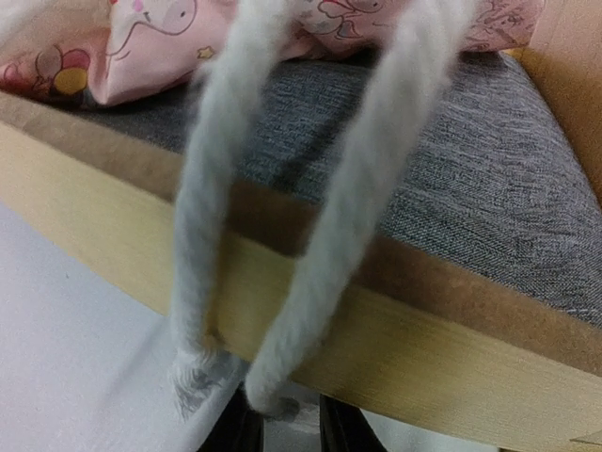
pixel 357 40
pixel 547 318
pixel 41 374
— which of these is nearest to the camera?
pixel 547 318

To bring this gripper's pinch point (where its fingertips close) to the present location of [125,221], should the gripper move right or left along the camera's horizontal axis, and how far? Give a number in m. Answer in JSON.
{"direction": "left", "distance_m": 0.037}

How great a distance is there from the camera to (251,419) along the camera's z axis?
2.94 inches

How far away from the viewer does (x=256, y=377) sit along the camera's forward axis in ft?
0.22

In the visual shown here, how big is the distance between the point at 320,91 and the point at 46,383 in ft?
0.58

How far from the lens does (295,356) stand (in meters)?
0.06

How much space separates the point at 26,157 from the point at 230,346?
8.0 cm

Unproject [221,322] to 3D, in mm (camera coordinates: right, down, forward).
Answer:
(-17, 22, 70)

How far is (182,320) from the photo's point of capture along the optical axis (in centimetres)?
6.8

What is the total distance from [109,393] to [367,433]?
4.00 inches

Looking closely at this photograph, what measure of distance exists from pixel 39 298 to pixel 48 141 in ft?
0.33

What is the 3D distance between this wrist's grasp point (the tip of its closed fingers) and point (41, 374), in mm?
109

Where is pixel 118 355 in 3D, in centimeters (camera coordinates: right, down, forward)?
(-7.4, 5.4, 11.4)

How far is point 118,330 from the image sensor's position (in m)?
0.12

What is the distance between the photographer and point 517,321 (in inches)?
1.88

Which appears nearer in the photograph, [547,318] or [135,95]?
[547,318]

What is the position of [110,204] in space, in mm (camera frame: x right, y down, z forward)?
(-41, -5, 65)

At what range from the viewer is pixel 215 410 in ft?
0.34

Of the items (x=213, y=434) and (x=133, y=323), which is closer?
(x=213, y=434)

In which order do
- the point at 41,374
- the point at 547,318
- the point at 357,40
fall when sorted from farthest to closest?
the point at 357,40 > the point at 41,374 > the point at 547,318

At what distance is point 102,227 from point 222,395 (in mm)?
74

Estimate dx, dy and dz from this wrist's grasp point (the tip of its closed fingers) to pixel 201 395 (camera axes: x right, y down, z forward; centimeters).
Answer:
(-3.3, 0.9, 1.1)

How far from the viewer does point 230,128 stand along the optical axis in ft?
0.18

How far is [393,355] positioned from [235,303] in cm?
3.3

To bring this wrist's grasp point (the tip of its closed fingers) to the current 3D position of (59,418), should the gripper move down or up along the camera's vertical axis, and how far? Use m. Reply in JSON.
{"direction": "down", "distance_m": 0.025}

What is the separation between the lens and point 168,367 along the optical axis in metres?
0.12

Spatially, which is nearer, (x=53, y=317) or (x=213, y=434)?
(x=213, y=434)
